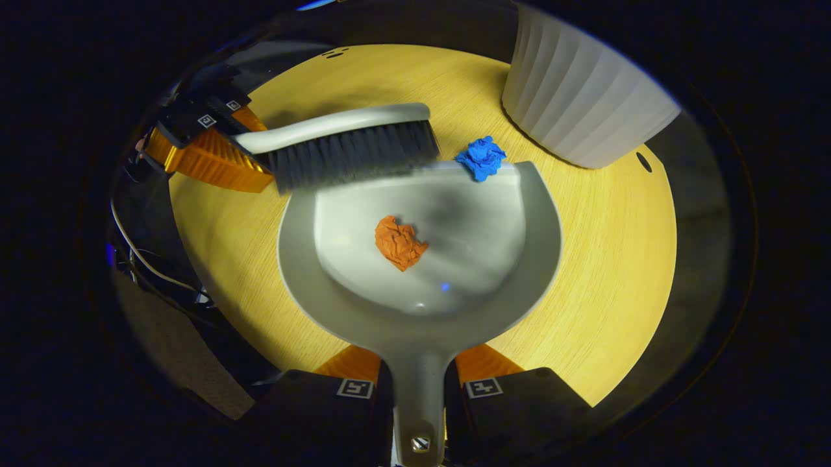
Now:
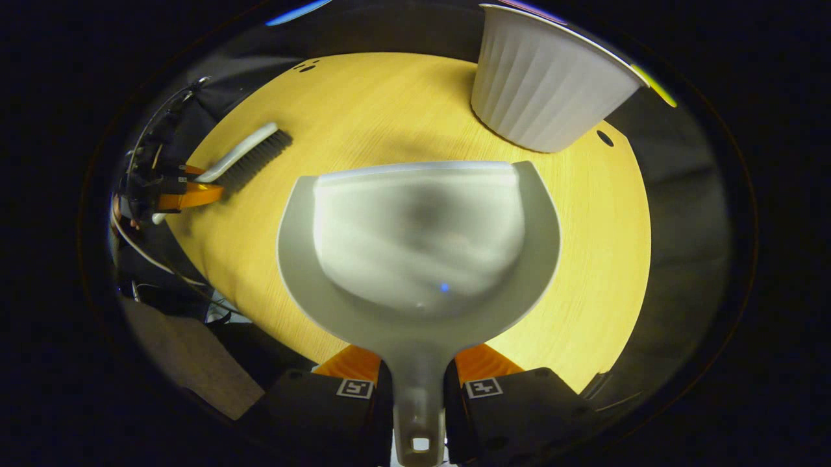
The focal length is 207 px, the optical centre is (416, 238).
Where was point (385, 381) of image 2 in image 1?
on the gripper
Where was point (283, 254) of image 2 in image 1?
moved
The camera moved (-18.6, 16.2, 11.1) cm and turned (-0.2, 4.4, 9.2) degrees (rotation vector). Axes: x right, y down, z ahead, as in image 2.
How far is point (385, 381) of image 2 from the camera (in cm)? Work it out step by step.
Same point in image 1: it moves with the camera, so can't triangulate
Depth ~ 7.6 cm
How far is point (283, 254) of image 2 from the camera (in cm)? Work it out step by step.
Same point in image 1: it moved, so can't triangulate
Depth ~ 12.9 cm
